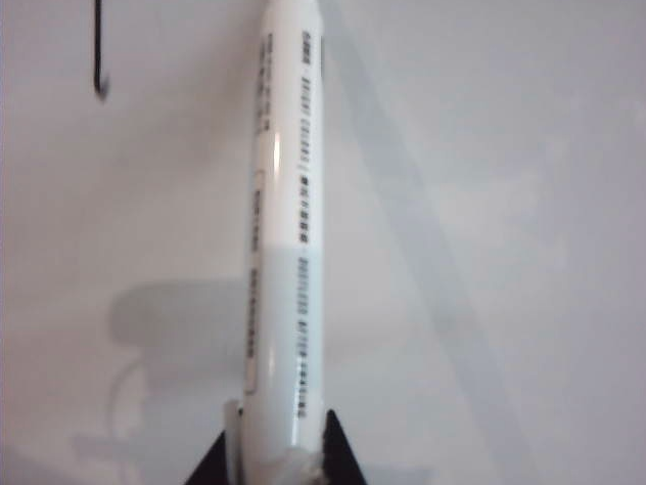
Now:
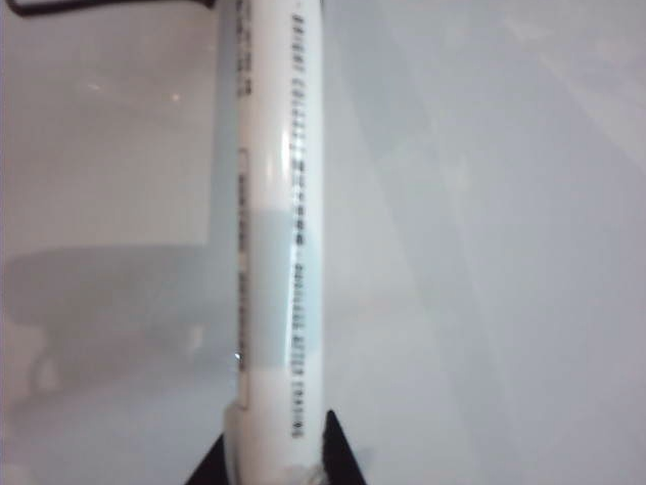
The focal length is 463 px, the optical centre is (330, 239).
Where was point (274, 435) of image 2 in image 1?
moved
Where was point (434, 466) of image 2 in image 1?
out of view
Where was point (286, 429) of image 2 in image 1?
moved
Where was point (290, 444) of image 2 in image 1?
moved
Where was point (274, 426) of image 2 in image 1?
moved
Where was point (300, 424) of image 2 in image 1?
moved
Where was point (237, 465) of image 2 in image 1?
on the gripper
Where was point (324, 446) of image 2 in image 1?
on the gripper
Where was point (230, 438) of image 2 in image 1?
on the gripper
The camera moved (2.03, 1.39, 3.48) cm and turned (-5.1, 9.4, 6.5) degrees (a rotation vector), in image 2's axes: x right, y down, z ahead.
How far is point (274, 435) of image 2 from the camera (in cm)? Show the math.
Same point in image 1: it moved, so can't triangulate
Depth by eye ≈ 7.9 cm
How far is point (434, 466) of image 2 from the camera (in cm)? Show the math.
Same point in image 1: out of view, so can't triangulate
Depth by eye ≈ 25.8 cm
